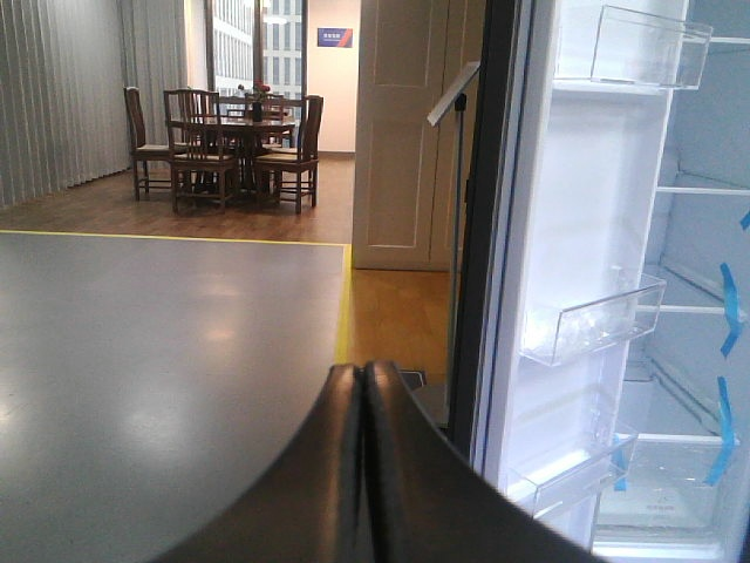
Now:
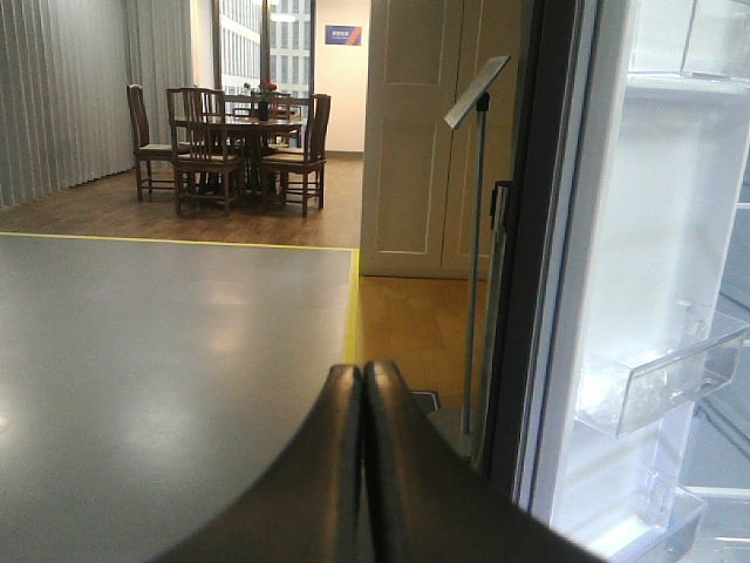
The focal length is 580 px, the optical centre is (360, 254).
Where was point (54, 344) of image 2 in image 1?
[62, 332]
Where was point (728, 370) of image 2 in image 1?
[650, 320]
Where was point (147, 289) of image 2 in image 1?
[147, 282]
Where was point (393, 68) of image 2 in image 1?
[382, 71]
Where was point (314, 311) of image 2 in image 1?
[308, 302]
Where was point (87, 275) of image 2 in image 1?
[89, 269]
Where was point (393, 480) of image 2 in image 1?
on the gripper
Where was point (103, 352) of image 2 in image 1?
[109, 339]
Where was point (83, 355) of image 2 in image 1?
[90, 343]
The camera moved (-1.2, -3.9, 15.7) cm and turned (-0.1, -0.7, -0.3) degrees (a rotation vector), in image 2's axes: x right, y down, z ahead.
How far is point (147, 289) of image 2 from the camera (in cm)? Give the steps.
Match in image 1: (147, 282)
Lens distortion: small
With the camera's turn undone = (147, 282) rotated by (0.1, 0.7, 0.3) degrees = (155, 280)
Parallax in y = 280 - 289 = -9 px, too small to triangulate
Depth by eye: about 314.8 cm
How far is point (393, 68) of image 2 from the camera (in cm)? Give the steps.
Match in image 1: (382, 71)
Lens distortion: small
With the camera's turn undone = (382, 71) rotated by (0.1, 0.7, 0.3) degrees = (390, 70)
Parallax in x = 390 - 393 = -3 px, too small to triangulate
Depth by eye: about 326.7 cm
